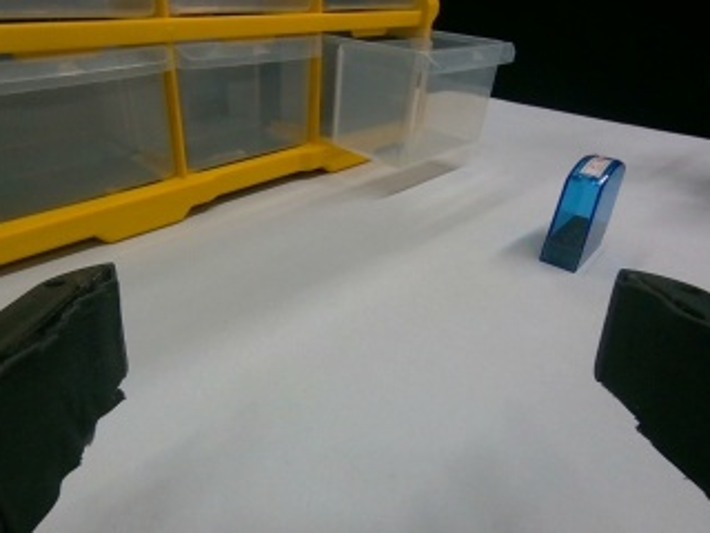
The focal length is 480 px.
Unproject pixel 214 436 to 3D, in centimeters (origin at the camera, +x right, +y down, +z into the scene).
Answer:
(-5.1, 6.2, 17.1)

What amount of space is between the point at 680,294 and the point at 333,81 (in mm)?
321

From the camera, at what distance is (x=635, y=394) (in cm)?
8.7

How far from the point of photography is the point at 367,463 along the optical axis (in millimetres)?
167

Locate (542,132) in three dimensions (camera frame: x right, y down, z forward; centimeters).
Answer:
(20.9, -15.1, 55.9)

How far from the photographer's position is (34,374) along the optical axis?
6.2 cm

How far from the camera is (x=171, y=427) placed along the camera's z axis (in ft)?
0.56

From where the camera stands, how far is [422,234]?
322 millimetres

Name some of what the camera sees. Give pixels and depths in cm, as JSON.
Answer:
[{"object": "blue box", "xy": [584, 212], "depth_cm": 27.4}]

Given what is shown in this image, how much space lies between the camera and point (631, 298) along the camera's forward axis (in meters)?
0.09

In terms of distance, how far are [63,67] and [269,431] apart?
20.6cm

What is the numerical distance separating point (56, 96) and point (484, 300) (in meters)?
0.25

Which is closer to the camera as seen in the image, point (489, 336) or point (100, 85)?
point (489, 336)

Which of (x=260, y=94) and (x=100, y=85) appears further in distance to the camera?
(x=260, y=94)

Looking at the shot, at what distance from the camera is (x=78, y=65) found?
0.24 metres

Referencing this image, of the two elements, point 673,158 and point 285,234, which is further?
point 673,158

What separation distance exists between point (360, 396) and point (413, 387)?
23mm

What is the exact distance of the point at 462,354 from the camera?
8.72 inches
